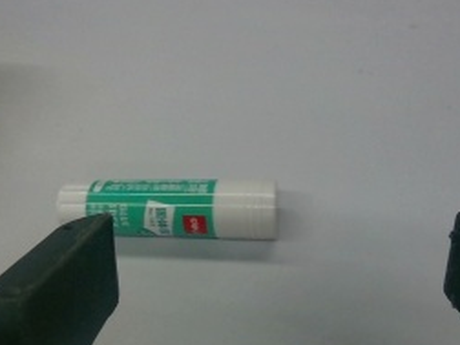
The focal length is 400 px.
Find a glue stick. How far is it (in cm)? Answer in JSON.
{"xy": [170, 209], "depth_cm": 16.3}
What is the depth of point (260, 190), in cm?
16.1
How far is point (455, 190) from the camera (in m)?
0.178
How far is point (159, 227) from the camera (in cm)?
16.7
